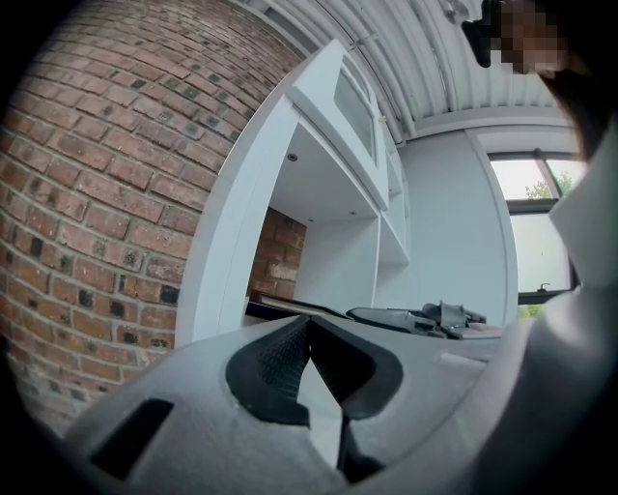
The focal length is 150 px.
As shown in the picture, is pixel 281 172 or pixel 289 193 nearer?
pixel 281 172

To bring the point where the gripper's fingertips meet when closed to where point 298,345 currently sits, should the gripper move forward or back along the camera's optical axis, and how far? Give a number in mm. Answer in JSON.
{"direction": "back", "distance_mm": 23}

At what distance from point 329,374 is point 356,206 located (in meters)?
0.282

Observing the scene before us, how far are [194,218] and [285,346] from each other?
36.2cm

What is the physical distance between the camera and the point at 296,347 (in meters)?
0.085

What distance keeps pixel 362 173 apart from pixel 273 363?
0.863 feet

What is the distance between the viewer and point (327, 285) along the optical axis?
351mm

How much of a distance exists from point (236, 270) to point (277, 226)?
1.307ft

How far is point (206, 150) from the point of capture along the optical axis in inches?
11.71

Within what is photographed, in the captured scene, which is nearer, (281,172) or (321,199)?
(281,172)

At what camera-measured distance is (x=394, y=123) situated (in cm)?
97.6

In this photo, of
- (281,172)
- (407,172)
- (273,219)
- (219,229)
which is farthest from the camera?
(407,172)

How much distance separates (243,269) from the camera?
0.092 meters

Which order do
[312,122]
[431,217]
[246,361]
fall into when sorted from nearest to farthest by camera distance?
[246,361] < [312,122] < [431,217]

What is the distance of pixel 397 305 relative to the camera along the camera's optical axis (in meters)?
0.793

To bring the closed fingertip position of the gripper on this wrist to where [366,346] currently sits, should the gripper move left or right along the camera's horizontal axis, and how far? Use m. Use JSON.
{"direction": "right", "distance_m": 0.020}

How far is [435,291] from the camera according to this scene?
27.63 inches

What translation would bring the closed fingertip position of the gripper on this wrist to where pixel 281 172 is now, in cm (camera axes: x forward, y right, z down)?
(11.6, -5.5, -17.6)

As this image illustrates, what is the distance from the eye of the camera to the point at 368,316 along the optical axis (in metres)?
0.160

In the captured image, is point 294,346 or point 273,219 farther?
point 273,219

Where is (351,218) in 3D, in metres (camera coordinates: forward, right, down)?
(0.348, 0.101, -0.066)

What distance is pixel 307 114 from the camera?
0.137 meters

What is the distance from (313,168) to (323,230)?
22.0 centimetres

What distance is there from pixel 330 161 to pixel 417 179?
140.8 cm

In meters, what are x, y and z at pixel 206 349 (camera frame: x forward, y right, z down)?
(0.054, -0.052, 0.052)

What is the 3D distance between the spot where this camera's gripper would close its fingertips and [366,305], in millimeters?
209

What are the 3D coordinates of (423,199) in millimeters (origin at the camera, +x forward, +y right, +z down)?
(992, 933, -380)
